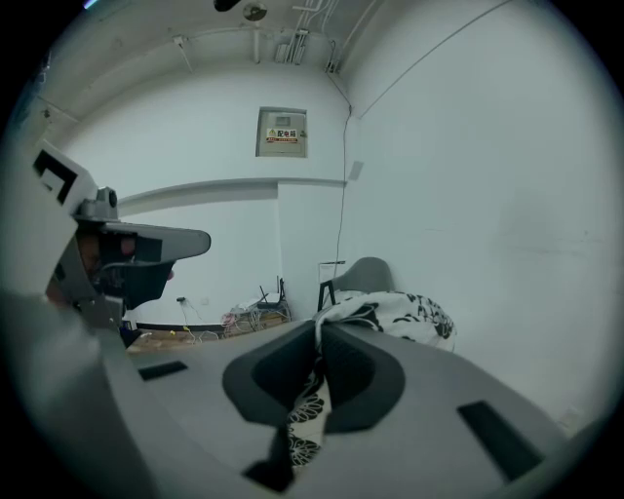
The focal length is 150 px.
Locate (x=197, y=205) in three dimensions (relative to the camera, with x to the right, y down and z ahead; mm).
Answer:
(-1032, -375, 1073)

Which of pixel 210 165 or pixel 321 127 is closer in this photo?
pixel 210 165

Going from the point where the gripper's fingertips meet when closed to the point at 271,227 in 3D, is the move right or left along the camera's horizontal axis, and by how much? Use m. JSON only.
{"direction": "left", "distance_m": 0.377}

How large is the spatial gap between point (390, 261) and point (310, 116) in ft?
4.84

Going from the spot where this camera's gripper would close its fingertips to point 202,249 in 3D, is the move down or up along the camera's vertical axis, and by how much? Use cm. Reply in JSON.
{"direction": "up", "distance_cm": 5.1}

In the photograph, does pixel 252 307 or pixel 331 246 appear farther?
pixel 331 246

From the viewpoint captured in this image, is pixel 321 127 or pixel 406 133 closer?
pixel 406 133

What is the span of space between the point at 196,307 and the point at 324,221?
4.850 ft

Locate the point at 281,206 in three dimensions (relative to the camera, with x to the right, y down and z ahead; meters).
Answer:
(-0.282, -0.352, 1.207)

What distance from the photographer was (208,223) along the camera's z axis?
1.12 meters

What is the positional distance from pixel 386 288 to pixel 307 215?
2.820 ft

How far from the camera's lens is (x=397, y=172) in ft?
2.77

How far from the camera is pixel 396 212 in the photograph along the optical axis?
2.950 feet

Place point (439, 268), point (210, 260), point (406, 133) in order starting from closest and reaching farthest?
point (439, 268) → point (406, 133) → point (210, 260)

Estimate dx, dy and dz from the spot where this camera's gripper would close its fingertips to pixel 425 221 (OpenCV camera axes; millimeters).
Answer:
(615, -195, 585)

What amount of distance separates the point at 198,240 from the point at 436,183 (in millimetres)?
935

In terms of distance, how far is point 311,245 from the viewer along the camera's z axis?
132.4cm

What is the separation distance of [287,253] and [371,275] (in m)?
0.71

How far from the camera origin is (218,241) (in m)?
1.16

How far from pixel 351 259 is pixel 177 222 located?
1.66 metres

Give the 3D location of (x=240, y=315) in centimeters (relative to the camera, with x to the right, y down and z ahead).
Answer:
(-57.2, 52.2, 100.8)

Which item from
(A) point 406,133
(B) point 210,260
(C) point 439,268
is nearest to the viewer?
(C) point 439,268

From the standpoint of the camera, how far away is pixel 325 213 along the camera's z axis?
1324 millimetres

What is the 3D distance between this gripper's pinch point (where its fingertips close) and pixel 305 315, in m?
1.42

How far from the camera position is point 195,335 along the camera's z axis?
3.533 ft

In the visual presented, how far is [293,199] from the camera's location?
4.031 ft

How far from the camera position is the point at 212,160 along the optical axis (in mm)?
963
